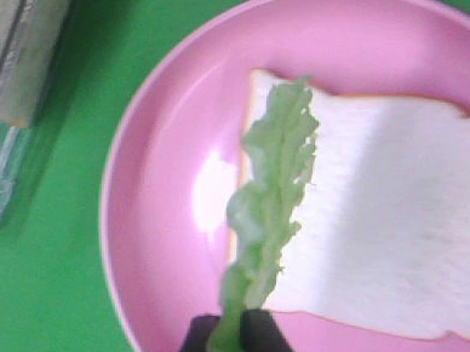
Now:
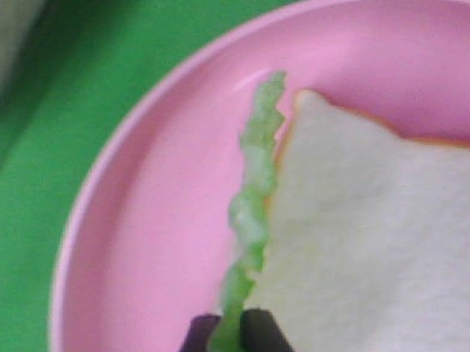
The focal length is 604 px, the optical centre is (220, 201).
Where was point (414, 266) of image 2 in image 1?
[351, 188]
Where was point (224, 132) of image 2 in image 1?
[208, 108]
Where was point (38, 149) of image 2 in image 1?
[73, 139]
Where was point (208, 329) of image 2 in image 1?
on the gripper
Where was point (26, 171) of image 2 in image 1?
[66, 156]
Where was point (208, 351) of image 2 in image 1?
on the gripper
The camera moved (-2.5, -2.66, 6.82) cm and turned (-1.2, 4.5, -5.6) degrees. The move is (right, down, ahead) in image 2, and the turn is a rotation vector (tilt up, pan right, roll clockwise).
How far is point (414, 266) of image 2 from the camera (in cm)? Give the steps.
In image 1: (351, 188)
Lens distortion: small
Without the rotation = (351, 188) rotated by (1.2, -4.5, 5.6) degrees = (303, 186)
Shift in x = 303 - 414 = -111 px
Pixels from centre = 303 - 220 = 83 px
Depth = (focal length × move right - pixels from centre × move ahead) / shift = (604 × (-2.5) - 83 × 6.82) / (-111) = (-1510 - 566.06) / (-111) = -2076.06 / (-111) = 18.7 cm
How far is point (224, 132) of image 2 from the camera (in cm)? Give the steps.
In image 1: (208, 108)
Lens distortion: small
Without the rotation = (208, 108) rotated by (1.2, -4.5, 5.6) degrees = (170, 92)
Shift in x = 170 - 224 = -54 px
Pixels from centre = 170 - 220 = -50 px
Depth = (focal length × move right - pixels from centre × move ahead) / shift = (604 × (-2.5) - (-50) × 6.82) / (-54) = (-1510 - (-341)) / (-54) = -1169 / (-54) = 21.6 cm
